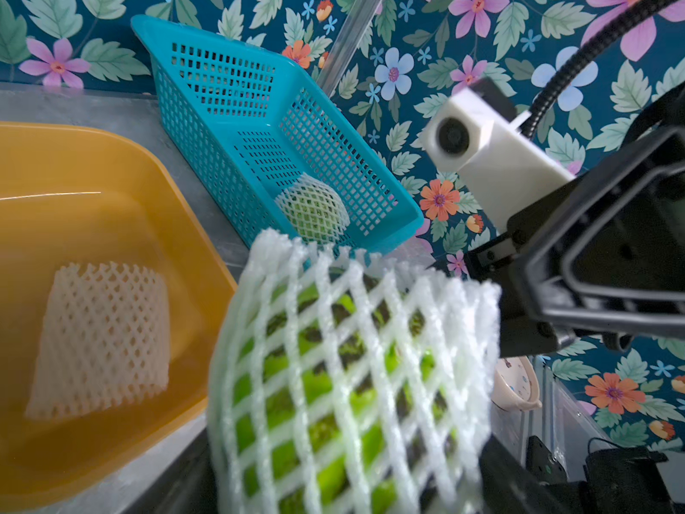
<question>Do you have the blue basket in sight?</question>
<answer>yes</answer>
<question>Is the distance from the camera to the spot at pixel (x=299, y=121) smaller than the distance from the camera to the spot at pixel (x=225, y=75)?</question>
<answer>no</answer>
